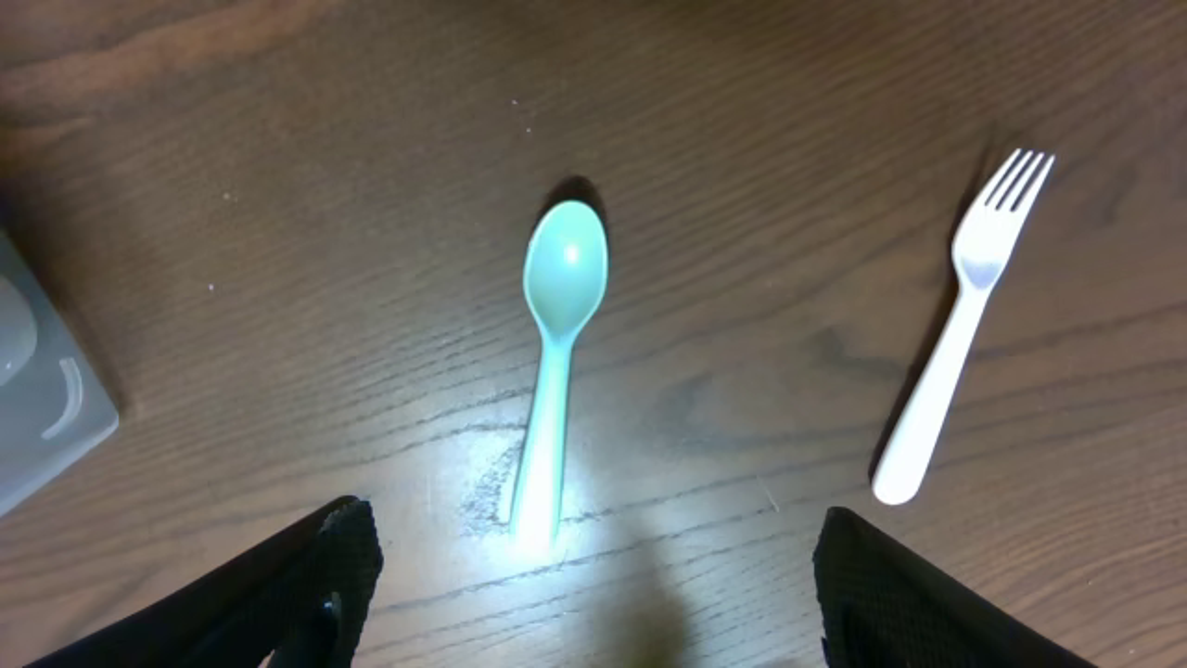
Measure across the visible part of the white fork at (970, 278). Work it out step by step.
Physical span ≈ 15.8 cm
Edges: (879, 500), (1023, 150)
Span in the image = √((1023 − 879)² + (500 − 150)²) = 378 px
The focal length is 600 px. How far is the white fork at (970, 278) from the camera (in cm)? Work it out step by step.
Depth = focal length × physical span / span in the image = 600 × 15.8 / 378 = 25.1 cm
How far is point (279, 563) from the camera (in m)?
0.074
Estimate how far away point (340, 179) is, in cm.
23.3
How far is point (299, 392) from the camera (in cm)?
25.7
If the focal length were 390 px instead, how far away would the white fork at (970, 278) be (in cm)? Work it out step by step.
Depth = focal length × physical span / span in the image = 390 × 15.8 / 378 = 16.3 cm
